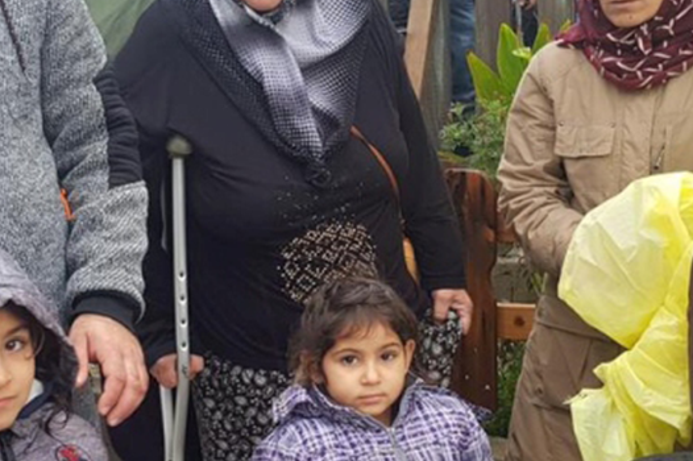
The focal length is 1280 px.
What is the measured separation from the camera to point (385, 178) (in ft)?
9.77

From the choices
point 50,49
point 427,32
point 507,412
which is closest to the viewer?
point 50,49

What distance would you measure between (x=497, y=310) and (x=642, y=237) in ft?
4.05

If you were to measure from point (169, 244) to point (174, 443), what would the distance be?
46 centimetres

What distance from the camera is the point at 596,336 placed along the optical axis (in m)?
2.93

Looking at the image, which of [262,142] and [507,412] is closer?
[262,142]

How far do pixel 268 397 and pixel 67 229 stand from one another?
0.73 metres

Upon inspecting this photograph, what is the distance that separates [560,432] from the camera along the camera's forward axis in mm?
3022

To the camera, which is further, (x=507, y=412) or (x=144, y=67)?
(x=507, y=412)

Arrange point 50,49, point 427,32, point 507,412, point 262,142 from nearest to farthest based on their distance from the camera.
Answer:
1. point 50,49
2. point 262,142
3. point 507,412
4. point 427,32

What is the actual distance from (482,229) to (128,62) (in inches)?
46.6

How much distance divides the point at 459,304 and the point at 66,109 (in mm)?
1193

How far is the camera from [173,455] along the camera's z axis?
295 cm

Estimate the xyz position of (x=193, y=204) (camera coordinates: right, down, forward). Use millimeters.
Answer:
(-349, -58, 2904)

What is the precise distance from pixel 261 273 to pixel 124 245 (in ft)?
1.92

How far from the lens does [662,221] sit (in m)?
2.49

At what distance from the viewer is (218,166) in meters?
2.86

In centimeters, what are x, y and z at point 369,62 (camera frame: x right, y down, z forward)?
(5, -40, 303)

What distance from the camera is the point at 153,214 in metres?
3.03

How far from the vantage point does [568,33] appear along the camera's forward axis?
125 inches

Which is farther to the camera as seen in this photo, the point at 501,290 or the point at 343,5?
the point at 501,290

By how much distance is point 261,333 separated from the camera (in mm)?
2943

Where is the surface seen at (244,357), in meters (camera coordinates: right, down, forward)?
(-0.24, 0.29, 2.97)
